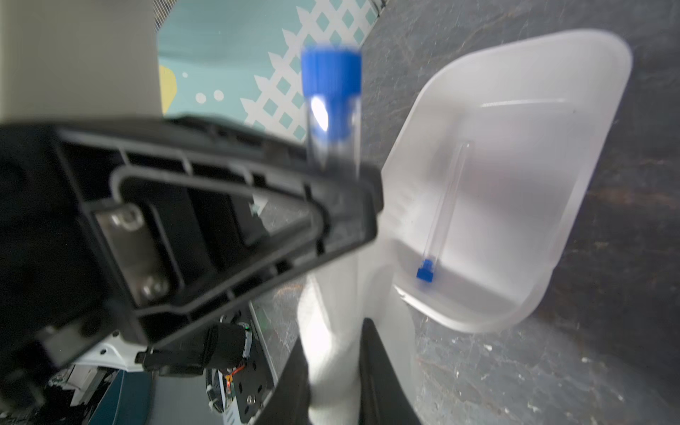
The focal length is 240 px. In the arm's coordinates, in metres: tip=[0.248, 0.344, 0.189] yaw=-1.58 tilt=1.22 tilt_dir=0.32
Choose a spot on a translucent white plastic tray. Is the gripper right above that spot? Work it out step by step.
Translucent white plastic tray: pixel (534, 166)
Where the gripper would land: (336, 341)
Offset right in the image ≈ 0.107 m
Offset up in the image ≈ 0.154 m
Image right, in the arm's axes = (cos(yaw), sin(yaw)) = (cos(-1.58), sin(-1.58)) = (-0.009, -1.000)
Image up, in the arm's axes = (-sin(yaw), cos(yaw)) = (1.000, -0.009)
Move = offset right × image right + offset up × image up = 0.107 × (-0.009, -1.000) + 0.154 × (1.000, -0.009) = (0.153, -0.108) m
Goal = tip + move = (0.248, 0.344) + (0.153, -0.108) = (0.401, 0.236) m
Length of the move = √(0.153² + (-0.108)²) = 0.187 m
Lined up (within 0.02 m)? 0.187 ≥ 0.02, so no
